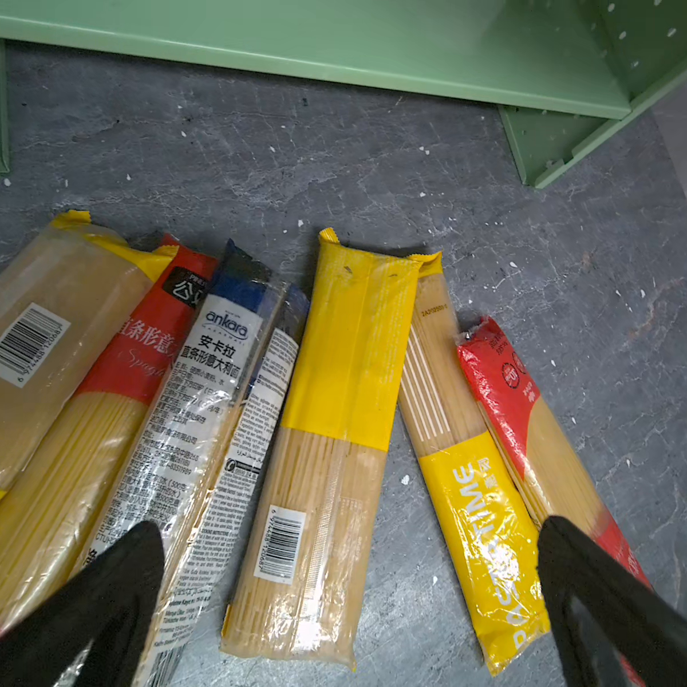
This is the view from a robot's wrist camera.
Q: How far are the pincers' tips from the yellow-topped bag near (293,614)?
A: The gap is 7.2in.
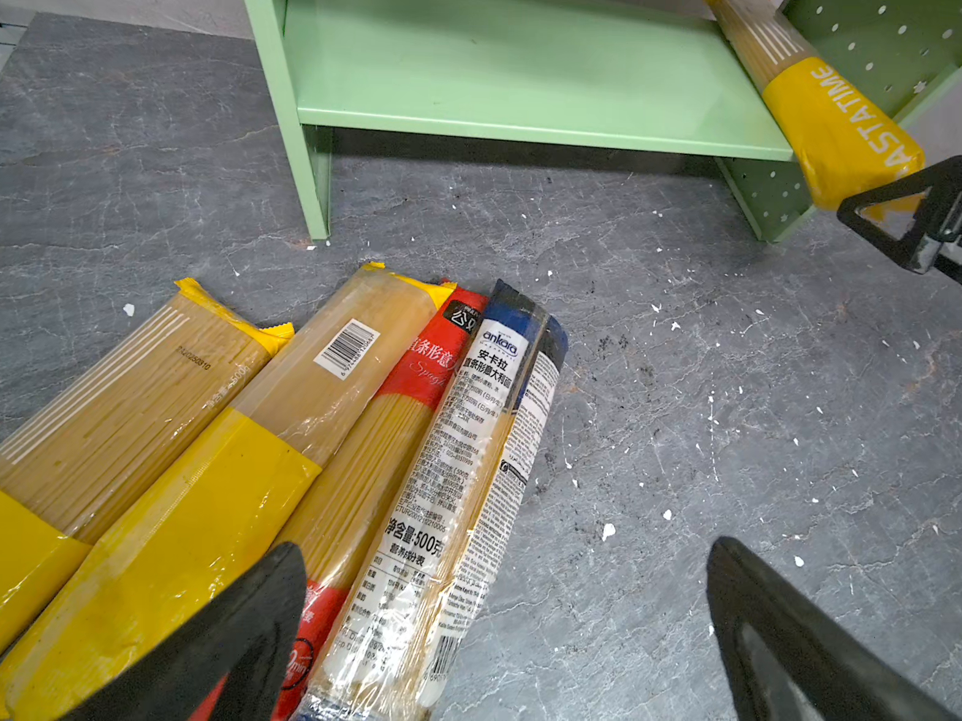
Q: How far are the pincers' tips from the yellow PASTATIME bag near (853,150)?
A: The gap is 15.8in.
